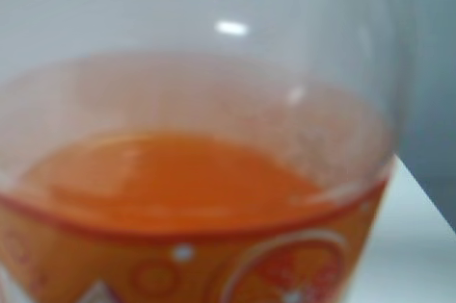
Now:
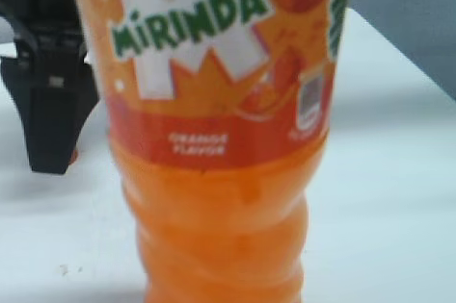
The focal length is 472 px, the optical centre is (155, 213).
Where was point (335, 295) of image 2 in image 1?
out of view
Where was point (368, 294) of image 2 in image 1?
out of view
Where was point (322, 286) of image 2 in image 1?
out of view
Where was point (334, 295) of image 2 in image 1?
out of view
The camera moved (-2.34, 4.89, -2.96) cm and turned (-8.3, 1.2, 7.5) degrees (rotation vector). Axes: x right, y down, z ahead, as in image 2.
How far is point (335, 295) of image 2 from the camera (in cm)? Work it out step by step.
In image 1: out of view, so can't triangulate
Depth ~ 25.4 cm
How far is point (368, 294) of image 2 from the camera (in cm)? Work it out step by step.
In image 1: out of view, so can't triangulate
Depth ~ 25.4 cm
